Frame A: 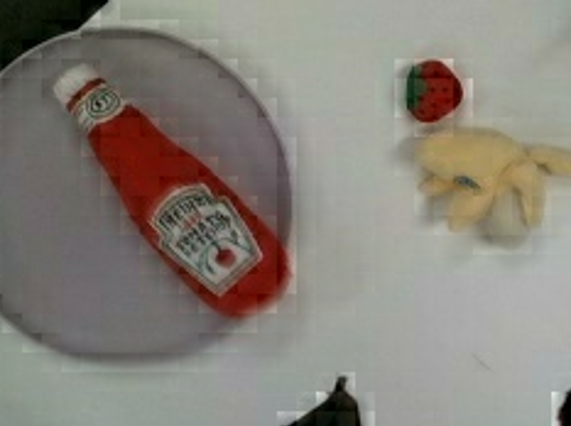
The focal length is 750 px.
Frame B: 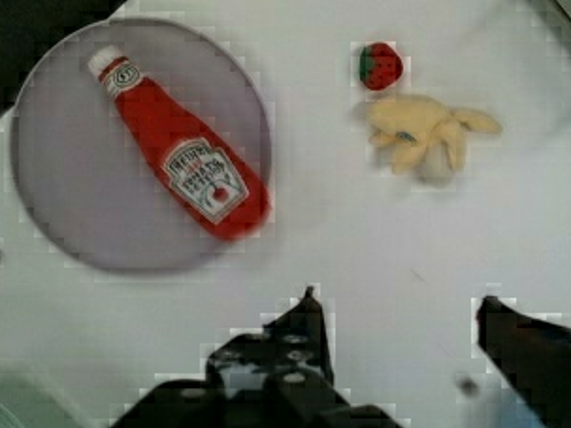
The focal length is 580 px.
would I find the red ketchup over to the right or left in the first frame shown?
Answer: left
